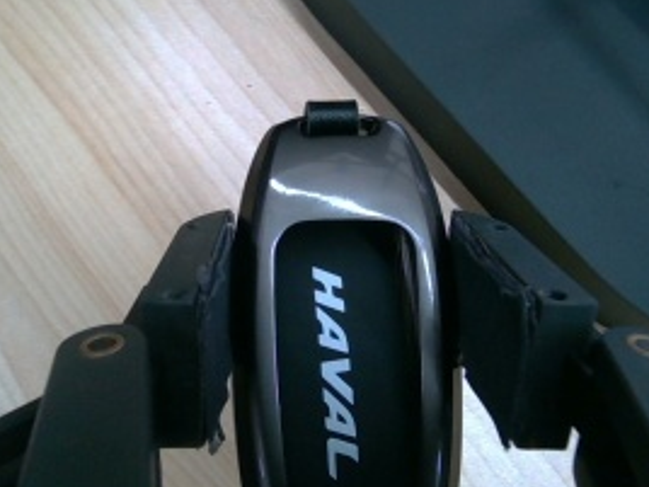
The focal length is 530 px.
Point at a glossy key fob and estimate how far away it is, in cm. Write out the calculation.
Location: (345, 384)
Endpoints: (238, 306), (441, 306)
Size in pixels = 441 − 238 = 203 px
True size ≈ 3.3 cm
Distance from the camera = focal length × true size ÷ size in pixels = 530 × 3.3 ÷ 203 = 8.6 cm
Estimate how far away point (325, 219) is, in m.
0.086
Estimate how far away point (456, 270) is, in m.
0.089
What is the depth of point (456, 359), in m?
0.088
